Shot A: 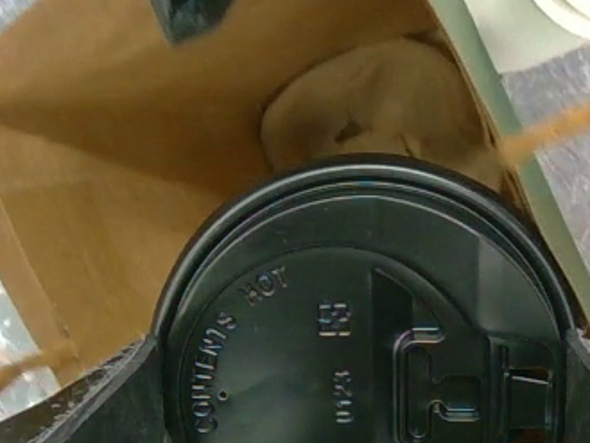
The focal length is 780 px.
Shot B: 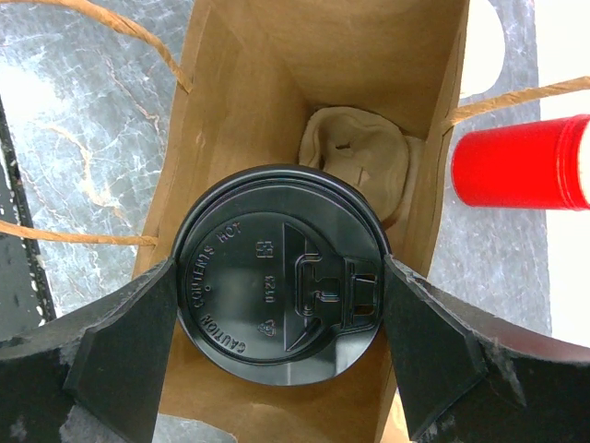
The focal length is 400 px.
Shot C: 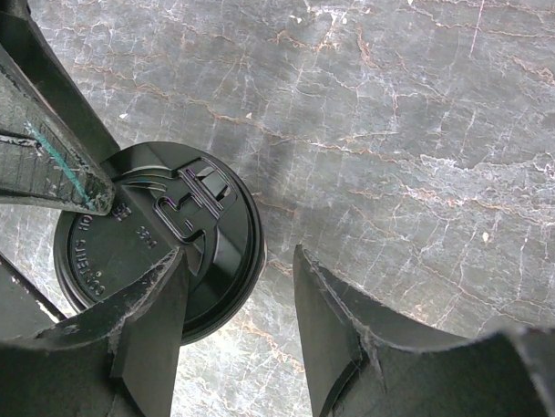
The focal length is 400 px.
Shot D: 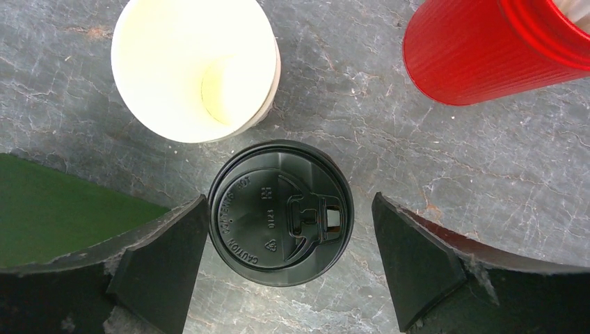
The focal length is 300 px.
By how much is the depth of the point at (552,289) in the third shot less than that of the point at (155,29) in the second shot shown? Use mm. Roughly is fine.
116 millimetres
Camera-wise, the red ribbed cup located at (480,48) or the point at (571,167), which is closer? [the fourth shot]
The red ribbed cup located at (480,48)
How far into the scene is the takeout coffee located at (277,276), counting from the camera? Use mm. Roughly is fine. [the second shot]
Around 144 millimetres
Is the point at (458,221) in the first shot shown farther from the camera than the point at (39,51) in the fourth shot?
No
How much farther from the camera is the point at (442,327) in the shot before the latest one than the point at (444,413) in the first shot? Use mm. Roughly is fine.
103 millimetres
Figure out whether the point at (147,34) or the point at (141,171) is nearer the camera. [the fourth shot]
The point at (147,34)
